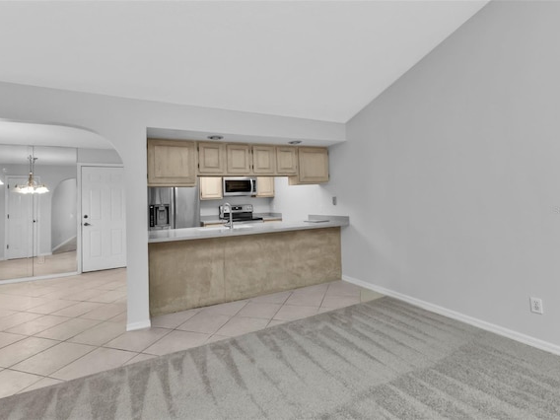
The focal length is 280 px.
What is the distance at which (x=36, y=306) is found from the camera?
3.58m

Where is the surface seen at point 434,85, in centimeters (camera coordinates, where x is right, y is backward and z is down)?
(166, -305, -135)

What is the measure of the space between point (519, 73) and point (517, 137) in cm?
54

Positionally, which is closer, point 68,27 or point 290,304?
point 68,27

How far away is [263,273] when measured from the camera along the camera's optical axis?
12.8 feet

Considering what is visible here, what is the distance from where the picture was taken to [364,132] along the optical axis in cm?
391

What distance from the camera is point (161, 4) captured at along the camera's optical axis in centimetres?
203

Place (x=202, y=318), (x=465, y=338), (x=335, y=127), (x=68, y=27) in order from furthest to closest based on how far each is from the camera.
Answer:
(x=335, y=127) → (x=202, y=318) → (x=465, y=338) → (x=68, y=27)

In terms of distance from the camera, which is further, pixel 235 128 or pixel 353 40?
pixel 235 128

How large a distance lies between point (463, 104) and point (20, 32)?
3.83 meters

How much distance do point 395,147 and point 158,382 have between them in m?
3.42

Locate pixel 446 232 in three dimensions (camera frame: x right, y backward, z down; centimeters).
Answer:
(177, -302, 24)

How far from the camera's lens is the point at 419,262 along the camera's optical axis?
10.9 ft

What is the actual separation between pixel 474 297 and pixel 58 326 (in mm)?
4326

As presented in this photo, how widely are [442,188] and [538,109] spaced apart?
99cm

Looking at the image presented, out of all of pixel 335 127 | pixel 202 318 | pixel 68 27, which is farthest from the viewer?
pixel 335 127

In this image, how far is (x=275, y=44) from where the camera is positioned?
260 centimetres

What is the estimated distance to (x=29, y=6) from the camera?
6.10 ft

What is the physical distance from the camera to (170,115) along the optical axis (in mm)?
2977

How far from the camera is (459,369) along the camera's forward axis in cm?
208

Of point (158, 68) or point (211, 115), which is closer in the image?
point (158, 68)

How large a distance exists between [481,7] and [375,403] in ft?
11.3

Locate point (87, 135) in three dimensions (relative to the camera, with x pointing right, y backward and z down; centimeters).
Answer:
(-307, -435, -118)
